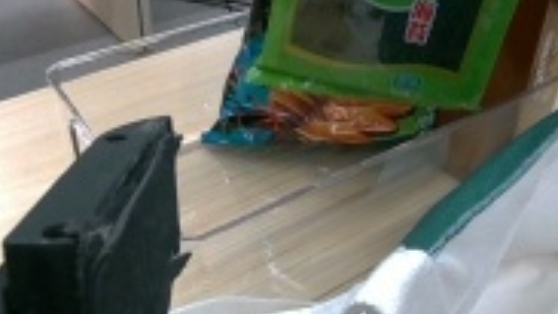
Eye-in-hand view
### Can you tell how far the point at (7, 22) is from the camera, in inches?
Approximately 74.2 in.

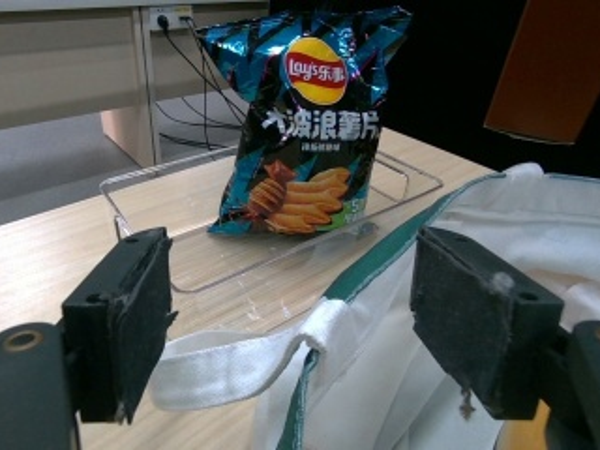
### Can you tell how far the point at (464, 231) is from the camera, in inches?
Approximately 10.5 in.

